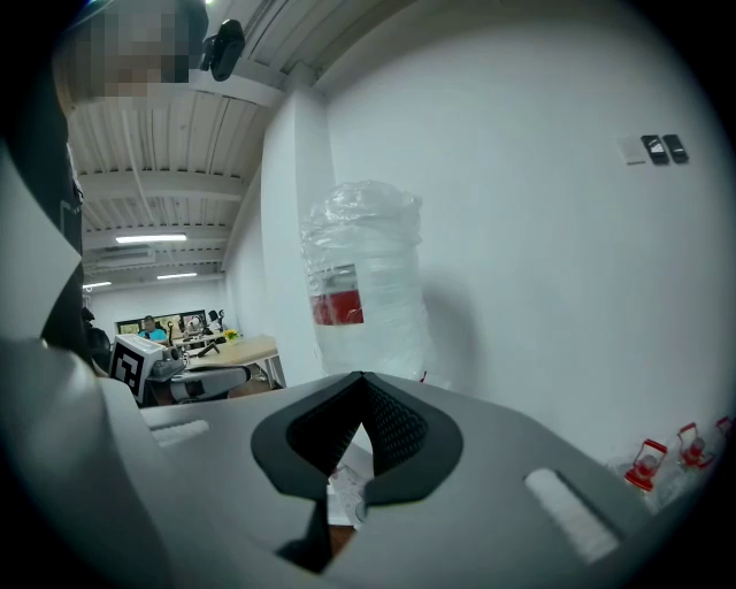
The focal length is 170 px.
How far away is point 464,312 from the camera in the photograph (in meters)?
0.50

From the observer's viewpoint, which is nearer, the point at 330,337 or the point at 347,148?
the point at 330,337

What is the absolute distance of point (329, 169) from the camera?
85.6 cm

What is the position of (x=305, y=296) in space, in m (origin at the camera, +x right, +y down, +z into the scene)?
(-0.262, 0.024, 0.700)

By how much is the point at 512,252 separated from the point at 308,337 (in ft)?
2.62

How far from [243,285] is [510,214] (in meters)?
3.27

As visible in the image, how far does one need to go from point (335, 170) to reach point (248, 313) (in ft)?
8.30

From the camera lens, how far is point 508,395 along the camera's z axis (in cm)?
40.5

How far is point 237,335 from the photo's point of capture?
1574 mm

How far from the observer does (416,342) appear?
31.0 centimetres

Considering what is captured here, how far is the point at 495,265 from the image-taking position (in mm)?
431

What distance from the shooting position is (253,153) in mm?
1679

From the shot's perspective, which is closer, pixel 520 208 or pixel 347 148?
pixel 520 208

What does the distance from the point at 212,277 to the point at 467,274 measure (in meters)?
6.17

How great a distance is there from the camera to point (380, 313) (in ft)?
0.94

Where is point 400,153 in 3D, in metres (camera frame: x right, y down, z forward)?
(0.133, -0.561, 0.600)

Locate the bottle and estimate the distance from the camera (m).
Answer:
(361,288), 0.285 m

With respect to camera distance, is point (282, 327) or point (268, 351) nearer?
point (282, 327)
